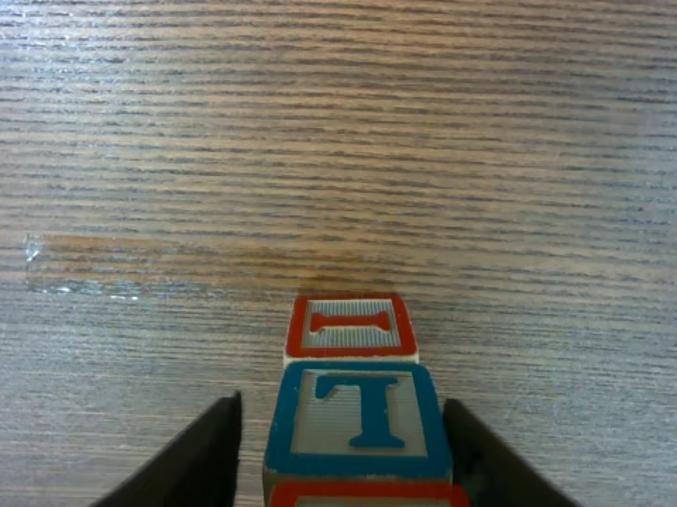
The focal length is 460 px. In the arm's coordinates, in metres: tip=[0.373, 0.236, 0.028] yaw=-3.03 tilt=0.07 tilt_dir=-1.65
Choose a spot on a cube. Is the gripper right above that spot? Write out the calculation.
Cube: pixel (349, 328)
Going straight down, the gripper lands at: (338, 326)
Offset right in the image ≈ 0.003 m
Offset up in the image ≈ 0.011 m
Image right, in the arm's axes = (cos(yaw), sin(yaw)) = (cos(-3.03), sin(-3.03)) = (-0.994, -0.111)
Image up, in the arm's axes = (-sin(yaw), cos(yaw)) = (0.111, -0.994)
Move = offset right × image right + offset up × image up = 0.003 × (-0.994, -0.111) + 0.011 × (0.111, -0.994) = (-0.002, -0.011) m
New position = tip + move = (0.373, 0.236) + (-0.002, -0.011) = (0.371, 0.225) m
Length of the move = √((-0.002)² + (-0.011)²) = 0.011 m
Lined up (within 0.02 m)? 0.011 < 0.02, so yes
